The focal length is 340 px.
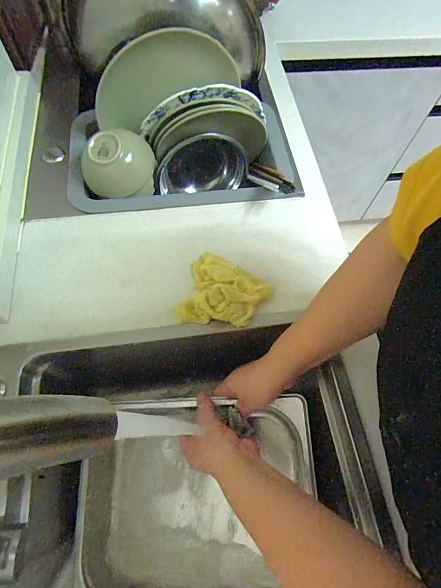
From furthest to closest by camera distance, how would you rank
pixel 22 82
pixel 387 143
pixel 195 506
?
pixel 387 143, pixel 22 82, pixel 195 506

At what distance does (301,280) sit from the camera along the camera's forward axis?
1.648 ft

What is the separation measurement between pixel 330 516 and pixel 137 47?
0.634 meters

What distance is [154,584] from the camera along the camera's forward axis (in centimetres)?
46.5

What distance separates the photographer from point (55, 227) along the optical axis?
525 mm

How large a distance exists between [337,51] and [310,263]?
0.613 meters

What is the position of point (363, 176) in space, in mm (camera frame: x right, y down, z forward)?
(518, -424, 1240)

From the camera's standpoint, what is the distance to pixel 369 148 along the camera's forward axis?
1140 millimetres

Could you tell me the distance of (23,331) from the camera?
444 millimetres

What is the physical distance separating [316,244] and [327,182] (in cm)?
82.2

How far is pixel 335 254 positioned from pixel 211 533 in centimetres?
44.1

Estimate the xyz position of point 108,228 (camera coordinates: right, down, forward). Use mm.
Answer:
(-172, -99, 524)

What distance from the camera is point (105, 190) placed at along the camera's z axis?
554mm

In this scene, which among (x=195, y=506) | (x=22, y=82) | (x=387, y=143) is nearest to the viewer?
(x=195, y=506)

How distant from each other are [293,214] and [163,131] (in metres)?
0.255

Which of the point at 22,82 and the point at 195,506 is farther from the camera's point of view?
the point at 22,82

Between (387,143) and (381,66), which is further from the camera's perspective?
(387,143)

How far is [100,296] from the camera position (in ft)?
1.580

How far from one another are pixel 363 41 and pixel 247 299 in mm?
733

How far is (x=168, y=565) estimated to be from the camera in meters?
0.474

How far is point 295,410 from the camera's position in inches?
17.63

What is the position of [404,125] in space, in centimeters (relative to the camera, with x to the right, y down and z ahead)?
(57.1, -52.2, 106.4)
